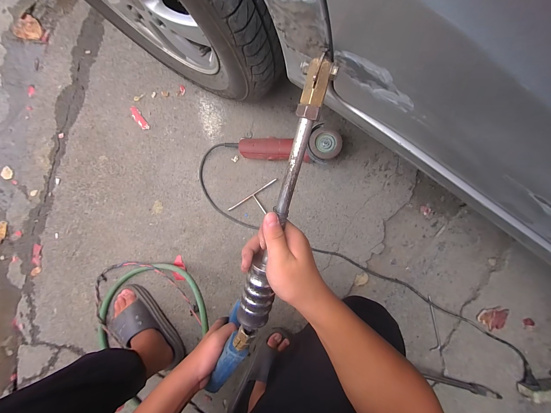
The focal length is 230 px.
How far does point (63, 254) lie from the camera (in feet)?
2.362

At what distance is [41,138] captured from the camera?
715 mm

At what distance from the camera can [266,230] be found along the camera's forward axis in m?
0.273

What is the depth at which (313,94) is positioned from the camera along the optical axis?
0.230 m

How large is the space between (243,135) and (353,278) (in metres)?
0.560

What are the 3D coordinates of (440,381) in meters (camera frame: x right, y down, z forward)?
(0.485, 0.514, 0.688)

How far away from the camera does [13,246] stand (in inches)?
28.16

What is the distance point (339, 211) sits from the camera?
28.55 inches

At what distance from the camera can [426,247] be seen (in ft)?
2.386

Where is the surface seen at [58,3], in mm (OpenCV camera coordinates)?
(-669, -624, 719)

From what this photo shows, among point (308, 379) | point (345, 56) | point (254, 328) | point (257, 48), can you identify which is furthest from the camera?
point (308, 379)

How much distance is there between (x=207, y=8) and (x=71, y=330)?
36.13 inches

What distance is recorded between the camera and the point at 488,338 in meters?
0.699

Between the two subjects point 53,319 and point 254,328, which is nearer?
point 254,328

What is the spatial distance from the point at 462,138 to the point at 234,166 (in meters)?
0.599

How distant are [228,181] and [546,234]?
2.227 ft

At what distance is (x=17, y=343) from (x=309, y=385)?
0.899 m

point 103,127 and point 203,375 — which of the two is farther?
point 103,127

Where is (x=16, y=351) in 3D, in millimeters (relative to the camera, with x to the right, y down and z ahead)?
(-786, 439, 708)

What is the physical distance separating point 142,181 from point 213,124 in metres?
0.288

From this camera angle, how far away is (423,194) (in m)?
0.737

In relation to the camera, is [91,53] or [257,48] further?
[91,53]

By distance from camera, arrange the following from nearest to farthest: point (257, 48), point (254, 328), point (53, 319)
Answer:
point (254, 328), point (257, 48), point (53, 319)
